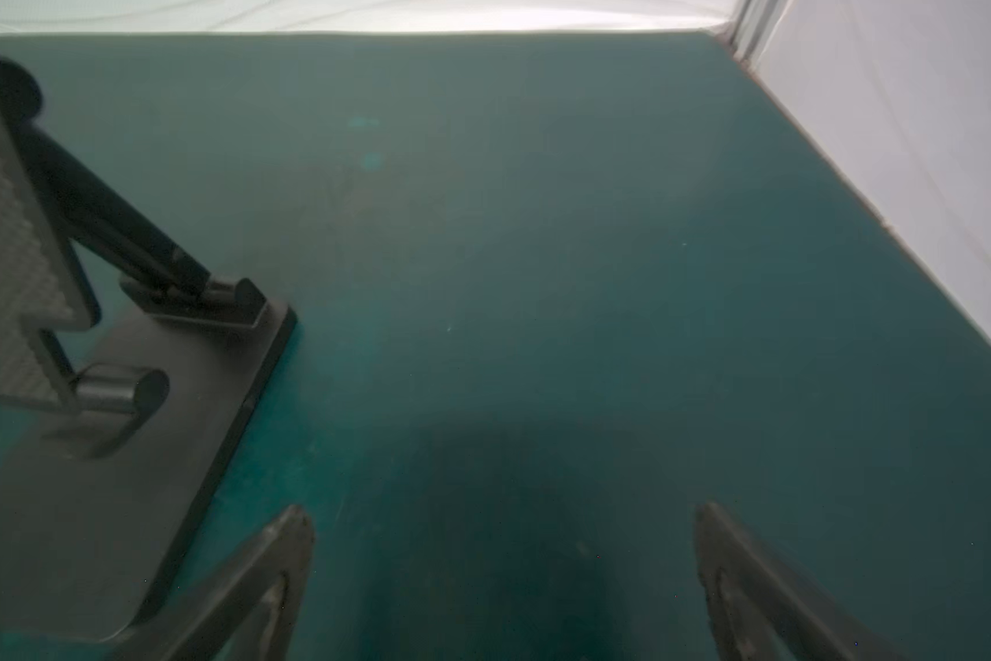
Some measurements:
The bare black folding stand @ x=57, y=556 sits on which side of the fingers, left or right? Left.
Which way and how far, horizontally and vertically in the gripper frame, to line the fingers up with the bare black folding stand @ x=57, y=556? 13.8 cm left, 3.5 cm down.
